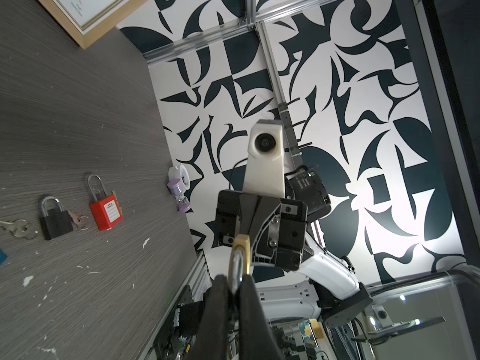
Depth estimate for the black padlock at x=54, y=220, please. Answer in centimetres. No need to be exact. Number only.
26
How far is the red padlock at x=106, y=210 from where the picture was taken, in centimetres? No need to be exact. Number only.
33
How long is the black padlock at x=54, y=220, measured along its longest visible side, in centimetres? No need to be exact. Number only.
5
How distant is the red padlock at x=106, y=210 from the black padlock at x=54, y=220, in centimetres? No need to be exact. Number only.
8
